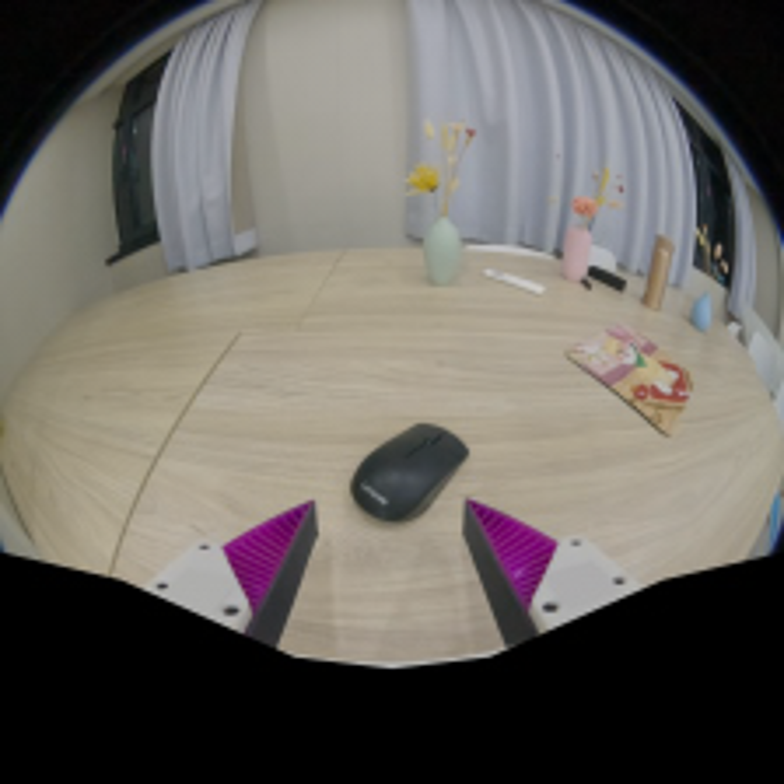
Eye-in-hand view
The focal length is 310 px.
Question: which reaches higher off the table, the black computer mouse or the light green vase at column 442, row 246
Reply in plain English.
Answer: The light green vase is taller.

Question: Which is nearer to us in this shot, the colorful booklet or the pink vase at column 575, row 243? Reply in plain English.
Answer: The colorful booklet is nearer the lens.

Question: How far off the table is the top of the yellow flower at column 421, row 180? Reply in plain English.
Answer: It reaches 23.0 cm.

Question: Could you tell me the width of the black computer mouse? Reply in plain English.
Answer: Around 6.0 cm, I'd say.

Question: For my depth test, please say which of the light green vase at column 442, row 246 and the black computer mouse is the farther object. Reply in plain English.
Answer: The farther one is the light green vase.

